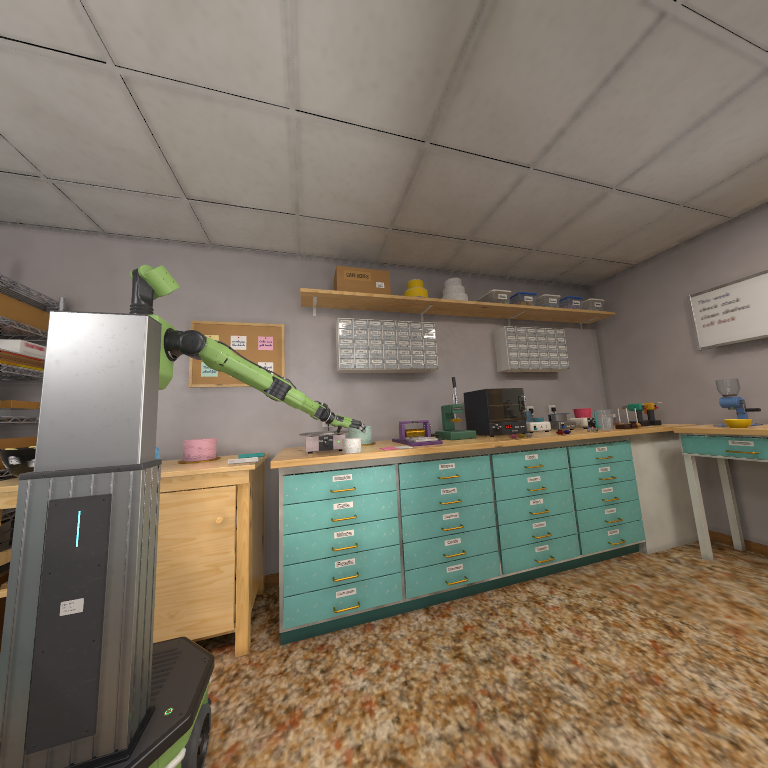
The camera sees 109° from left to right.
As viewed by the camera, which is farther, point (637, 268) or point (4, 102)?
point (637, 268)

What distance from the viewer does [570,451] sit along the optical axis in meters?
1.842

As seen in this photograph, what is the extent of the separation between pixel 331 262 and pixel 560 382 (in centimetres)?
241.2

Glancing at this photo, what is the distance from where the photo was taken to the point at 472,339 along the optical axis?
2468mm

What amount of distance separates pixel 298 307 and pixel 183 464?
126.2 centimetres

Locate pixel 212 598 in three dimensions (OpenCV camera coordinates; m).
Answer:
(-0.783, 0.980, 1.246)

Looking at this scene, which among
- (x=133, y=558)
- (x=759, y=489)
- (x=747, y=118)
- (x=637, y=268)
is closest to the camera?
(x=133, y=558)

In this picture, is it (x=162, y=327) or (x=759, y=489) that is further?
(x=759, y=489)

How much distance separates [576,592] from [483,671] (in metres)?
0.833

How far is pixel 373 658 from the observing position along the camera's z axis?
3.968 feet

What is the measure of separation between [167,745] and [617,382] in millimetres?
3639

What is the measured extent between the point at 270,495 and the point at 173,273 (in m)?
1.666

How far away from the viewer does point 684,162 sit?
1.489m

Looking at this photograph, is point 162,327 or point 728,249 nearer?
point 162,327

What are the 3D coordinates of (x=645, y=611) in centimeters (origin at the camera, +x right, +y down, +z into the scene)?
(134.4, 116.9, 140.2)

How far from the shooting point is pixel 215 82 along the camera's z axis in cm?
103.7

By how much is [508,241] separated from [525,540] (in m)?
2.103

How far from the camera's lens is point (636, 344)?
2546 millimetres

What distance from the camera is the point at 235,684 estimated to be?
1.121 meters

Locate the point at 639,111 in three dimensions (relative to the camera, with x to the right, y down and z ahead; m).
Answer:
(1.141, -1.217, 1.218)

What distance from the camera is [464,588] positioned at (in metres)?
1.586

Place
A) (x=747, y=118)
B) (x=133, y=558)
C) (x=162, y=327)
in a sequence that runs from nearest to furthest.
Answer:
(x=133, y=558) < (x=162, y=327) < (x=747, y=118)

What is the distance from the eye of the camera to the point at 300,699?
1047mm
